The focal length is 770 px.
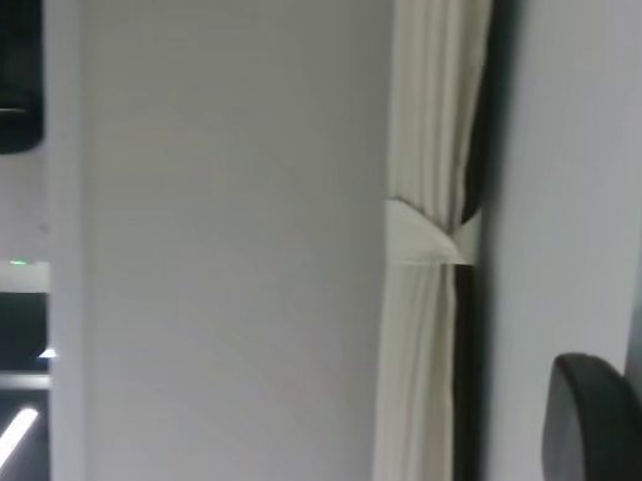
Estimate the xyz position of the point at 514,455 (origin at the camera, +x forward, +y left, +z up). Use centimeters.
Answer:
(99.3, -24.9, -27.7)

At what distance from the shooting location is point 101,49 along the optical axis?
132.8cm

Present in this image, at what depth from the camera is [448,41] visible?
111.8 centimetres

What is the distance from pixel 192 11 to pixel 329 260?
483mm

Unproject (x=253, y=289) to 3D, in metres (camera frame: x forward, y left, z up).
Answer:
(1.394, 0.121, -0.089)

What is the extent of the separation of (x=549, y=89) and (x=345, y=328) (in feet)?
2.196

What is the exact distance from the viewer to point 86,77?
1337 mm

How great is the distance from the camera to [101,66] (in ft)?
4.374

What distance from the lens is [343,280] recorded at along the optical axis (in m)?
1.386

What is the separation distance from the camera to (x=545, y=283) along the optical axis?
0.852 meters

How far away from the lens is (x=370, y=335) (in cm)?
140.2

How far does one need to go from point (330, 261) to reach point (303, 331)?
138mm

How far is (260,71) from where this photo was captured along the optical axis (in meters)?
1.324

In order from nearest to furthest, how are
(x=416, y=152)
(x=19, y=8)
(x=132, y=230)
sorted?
(x=416, y=152) → (x=132, y=230) → (x=19, y=8)

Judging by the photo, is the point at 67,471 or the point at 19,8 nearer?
the point at 67,471

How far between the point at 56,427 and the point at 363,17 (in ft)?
3.000

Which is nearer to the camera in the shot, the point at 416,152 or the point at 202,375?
the point at 416,152

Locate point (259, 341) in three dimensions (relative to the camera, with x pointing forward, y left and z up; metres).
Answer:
(1.410, 0.111, -0.184)

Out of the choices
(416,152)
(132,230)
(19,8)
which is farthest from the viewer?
(19,8)

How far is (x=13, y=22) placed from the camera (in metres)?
2.764

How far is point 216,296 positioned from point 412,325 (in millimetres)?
363

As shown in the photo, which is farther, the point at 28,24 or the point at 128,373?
the point at 28,24

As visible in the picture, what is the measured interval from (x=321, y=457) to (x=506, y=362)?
0.517 m
